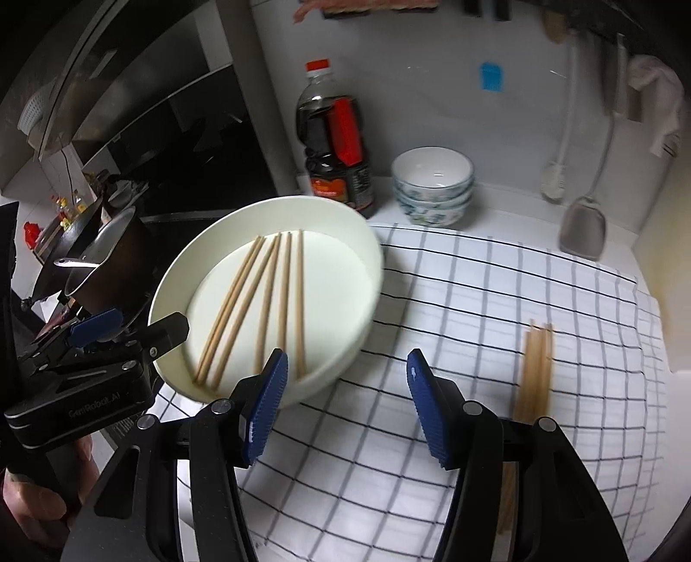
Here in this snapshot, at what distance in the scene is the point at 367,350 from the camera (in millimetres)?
289

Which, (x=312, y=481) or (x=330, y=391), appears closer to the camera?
(x=312, y=481)

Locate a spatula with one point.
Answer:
[581, 229]

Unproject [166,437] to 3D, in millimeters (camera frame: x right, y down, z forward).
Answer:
(-58, 45, 61)

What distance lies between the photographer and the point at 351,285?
31.7 cm

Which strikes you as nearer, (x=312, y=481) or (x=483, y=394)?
(x=312, y=481)

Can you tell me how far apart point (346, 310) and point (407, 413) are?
0.426 ft

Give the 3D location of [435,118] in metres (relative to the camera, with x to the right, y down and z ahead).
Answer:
(0.137, -0.272, 0.328)

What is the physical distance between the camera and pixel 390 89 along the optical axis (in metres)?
0.31

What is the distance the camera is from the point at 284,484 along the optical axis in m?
0.21

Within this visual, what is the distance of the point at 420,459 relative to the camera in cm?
21.1

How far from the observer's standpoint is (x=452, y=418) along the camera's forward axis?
0.07 metres

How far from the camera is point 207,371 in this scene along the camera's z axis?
271mm

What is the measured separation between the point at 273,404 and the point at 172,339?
8.4 centimetres

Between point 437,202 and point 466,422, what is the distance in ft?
1.01

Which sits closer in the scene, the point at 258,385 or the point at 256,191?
the point at 258,385

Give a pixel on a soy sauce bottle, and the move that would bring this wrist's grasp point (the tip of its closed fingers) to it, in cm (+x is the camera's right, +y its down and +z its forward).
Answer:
(335, 143), offset (-1.8, -24.7, 19.8)

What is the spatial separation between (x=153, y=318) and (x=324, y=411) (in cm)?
23.7

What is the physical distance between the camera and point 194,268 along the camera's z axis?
1.148 feet

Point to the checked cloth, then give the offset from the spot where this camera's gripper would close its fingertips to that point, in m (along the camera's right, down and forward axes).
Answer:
(497, 303), offset (0.187, -0.026, 0.167)

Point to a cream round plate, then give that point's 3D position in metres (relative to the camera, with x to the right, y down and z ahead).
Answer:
(346,242), at (-0.001, -0.070, 0.353)
